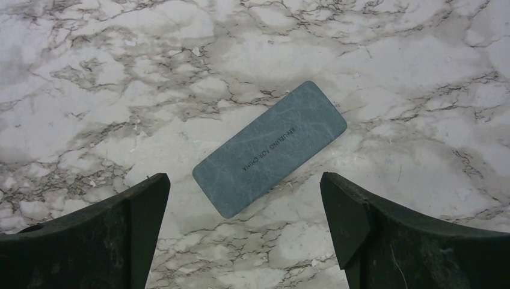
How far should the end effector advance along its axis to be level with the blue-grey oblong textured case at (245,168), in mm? Approx. 73mm.
